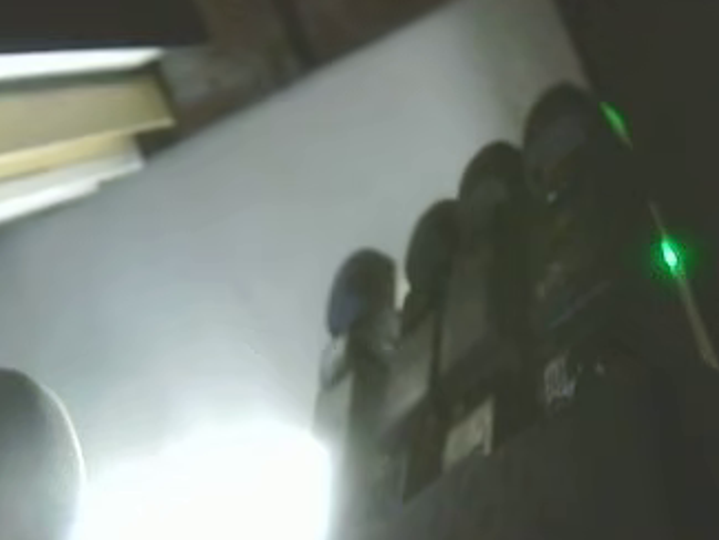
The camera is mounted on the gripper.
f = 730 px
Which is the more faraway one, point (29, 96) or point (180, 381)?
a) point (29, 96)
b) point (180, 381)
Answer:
b
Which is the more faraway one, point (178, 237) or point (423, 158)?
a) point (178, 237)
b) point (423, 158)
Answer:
a
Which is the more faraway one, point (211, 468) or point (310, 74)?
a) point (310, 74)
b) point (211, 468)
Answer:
b
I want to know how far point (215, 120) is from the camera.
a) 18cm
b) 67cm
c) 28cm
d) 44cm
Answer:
d
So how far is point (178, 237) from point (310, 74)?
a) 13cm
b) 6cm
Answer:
a
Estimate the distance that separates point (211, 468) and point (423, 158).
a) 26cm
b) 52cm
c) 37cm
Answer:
a
